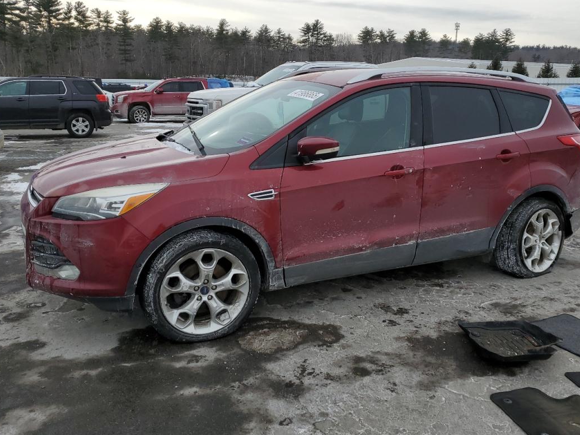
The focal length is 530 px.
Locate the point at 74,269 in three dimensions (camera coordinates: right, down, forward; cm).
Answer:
(-132, 32, 329)

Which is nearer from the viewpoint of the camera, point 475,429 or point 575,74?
point 475,429

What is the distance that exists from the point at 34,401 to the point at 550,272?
4.33 metres

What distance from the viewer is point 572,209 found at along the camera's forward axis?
4803 millimetres

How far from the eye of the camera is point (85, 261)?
128 inches

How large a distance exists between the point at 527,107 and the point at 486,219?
3.67 feet

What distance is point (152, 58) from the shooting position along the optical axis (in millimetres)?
78449

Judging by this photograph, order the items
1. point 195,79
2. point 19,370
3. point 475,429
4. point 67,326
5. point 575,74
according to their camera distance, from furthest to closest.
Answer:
point 575,74, point 195,79, point 67,326, point 19,370, point 475,429

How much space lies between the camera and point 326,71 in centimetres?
469

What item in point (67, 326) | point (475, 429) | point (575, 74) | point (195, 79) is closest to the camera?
point (475, 429)

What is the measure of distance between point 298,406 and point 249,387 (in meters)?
0.33

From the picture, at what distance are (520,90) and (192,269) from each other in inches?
128

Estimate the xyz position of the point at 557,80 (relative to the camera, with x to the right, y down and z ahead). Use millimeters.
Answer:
(20248, -10367, 39076)

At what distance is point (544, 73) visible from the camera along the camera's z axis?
44.8 m

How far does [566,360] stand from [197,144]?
2956 millimetres

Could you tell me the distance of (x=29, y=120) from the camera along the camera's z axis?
48.9ft

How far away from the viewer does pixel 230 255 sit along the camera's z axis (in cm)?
350

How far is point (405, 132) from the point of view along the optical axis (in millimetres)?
4025

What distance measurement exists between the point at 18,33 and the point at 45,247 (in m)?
67.3

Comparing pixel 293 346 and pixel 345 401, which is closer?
pixel 345 401

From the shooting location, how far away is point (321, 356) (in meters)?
3.36

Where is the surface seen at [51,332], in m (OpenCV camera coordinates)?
(-1.64, 0.79, 3.69)
